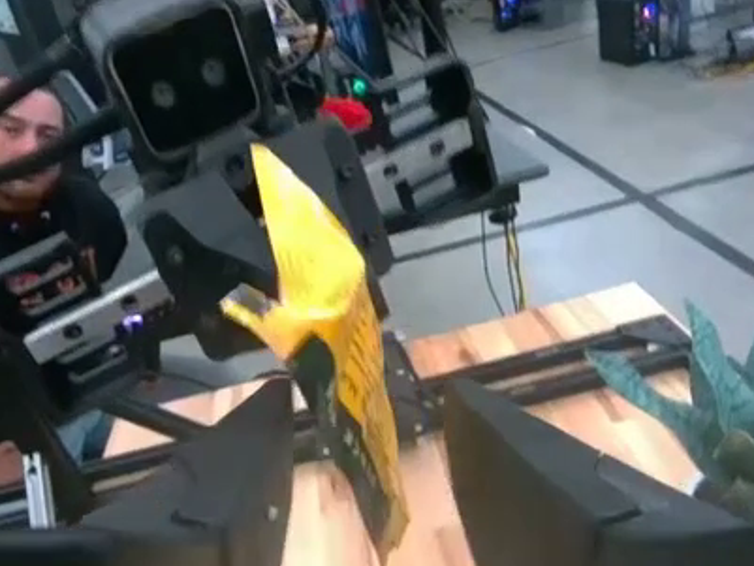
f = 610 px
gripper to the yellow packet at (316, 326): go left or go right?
Left
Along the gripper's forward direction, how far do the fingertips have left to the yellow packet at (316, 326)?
7 millimetres
